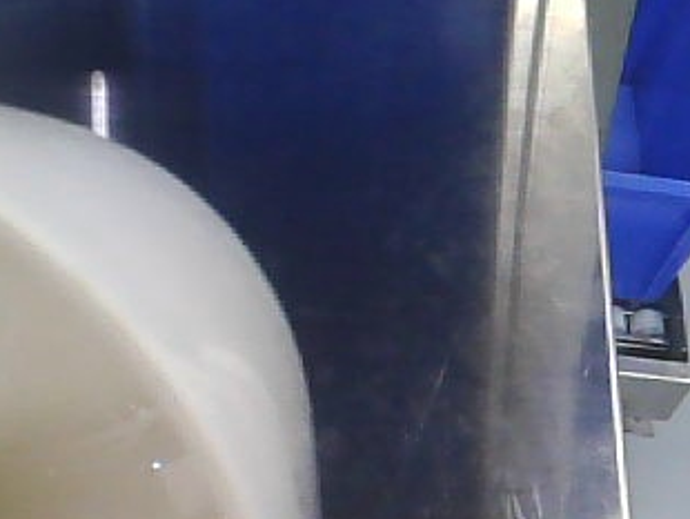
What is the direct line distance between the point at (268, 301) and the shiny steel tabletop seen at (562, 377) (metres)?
Roughly 0.236 metres.

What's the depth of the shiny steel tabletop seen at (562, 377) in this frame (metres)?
Roughly 0.357 metres.

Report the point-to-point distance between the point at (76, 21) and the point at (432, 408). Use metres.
Roughly 0.242 metres.

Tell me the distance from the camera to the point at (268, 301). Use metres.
Roughly 0.137 metres.

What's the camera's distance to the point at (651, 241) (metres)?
Roughly 1.071 metres.

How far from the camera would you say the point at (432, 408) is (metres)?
Roughly 0.350 metres.

